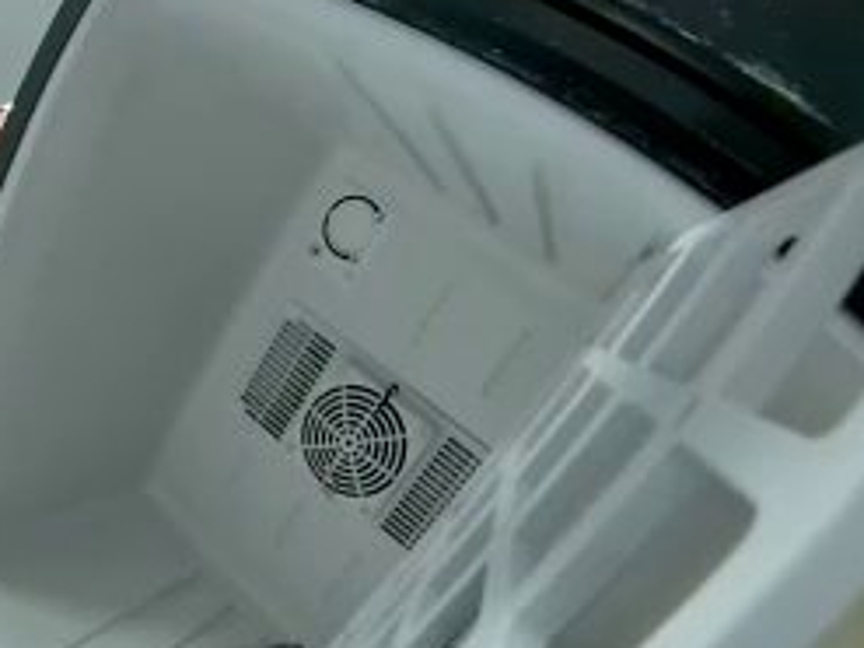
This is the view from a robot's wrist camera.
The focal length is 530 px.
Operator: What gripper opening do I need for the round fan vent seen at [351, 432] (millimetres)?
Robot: 75 millimetres.
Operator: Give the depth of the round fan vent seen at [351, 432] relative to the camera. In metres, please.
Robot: 0.369 metres.
